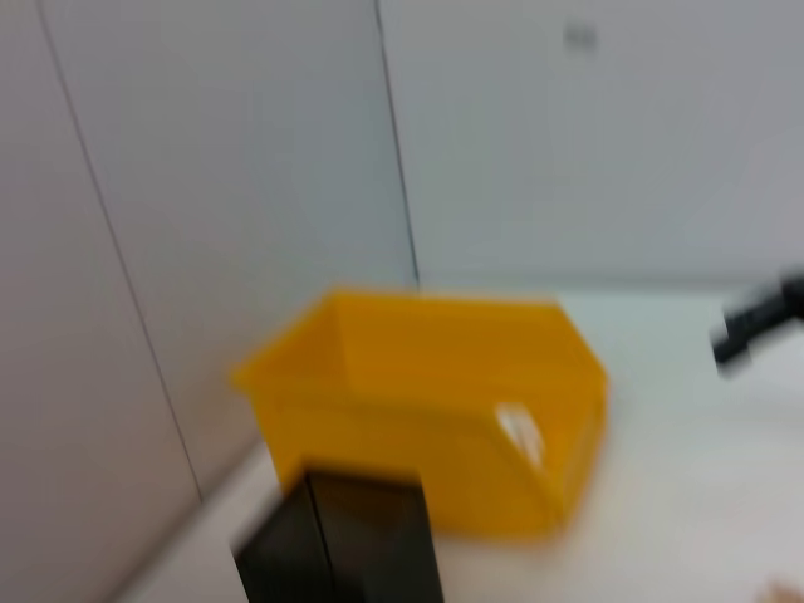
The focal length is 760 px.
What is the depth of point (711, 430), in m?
0.602
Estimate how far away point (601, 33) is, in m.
0.715
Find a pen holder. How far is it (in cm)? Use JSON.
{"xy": [343, 537], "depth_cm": 41.5}
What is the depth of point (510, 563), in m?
0.503
